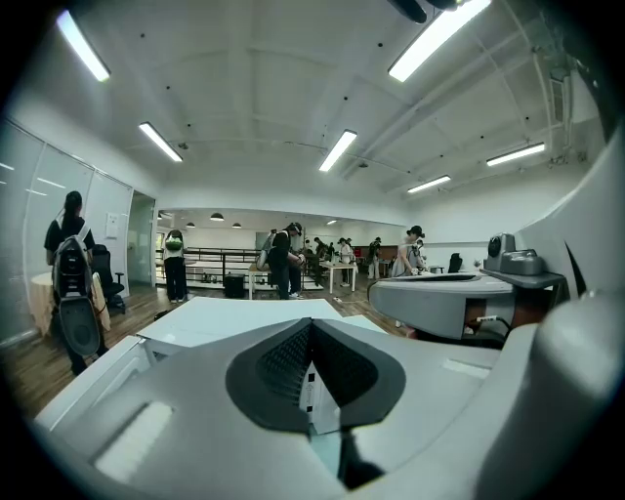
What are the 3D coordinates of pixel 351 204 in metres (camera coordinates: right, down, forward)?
(1.205, -1.293, 4.303)

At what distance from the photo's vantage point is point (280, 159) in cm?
360.3

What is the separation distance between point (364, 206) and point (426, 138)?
2.576 m

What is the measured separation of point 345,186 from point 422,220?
3003 mm

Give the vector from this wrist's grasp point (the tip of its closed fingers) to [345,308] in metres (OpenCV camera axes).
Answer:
(0.670, 1.180, 2.680)

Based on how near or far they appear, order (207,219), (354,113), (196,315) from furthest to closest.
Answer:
(207,219) → (354,113) → (196,315)

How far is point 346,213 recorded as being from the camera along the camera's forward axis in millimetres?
4276

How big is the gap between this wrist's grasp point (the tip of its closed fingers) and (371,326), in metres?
0.822

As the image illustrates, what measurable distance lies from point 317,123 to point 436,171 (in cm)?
339.7

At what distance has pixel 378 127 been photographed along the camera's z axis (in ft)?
7.341

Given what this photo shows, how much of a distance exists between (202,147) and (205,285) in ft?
11.606

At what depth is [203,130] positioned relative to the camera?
7.130 feet

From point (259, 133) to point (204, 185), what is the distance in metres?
1.918

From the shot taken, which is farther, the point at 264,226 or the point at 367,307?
the point at 264,226

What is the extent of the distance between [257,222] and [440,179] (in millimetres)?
5293

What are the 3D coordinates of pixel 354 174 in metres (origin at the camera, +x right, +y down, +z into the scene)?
(1.286, -2.153, 4.003)

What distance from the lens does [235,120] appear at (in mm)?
2141

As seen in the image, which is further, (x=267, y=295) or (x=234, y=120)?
(x=267, y=295)

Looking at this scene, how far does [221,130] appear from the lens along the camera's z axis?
2303 millimetres

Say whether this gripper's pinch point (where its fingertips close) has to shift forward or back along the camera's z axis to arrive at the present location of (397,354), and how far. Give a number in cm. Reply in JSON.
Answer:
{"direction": "back", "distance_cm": 5.7}

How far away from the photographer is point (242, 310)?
0.351 metres

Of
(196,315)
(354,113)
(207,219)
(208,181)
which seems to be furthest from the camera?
(207,219)

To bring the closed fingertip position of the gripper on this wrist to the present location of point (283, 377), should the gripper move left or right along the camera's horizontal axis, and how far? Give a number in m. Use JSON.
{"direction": "left", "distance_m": 0.024}

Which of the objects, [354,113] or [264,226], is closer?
[354,113]

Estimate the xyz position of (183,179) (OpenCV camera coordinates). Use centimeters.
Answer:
(-338.5, -179.1, 294.4)

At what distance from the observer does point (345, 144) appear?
1945 millimetres

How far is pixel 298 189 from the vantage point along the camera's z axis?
12.650ft
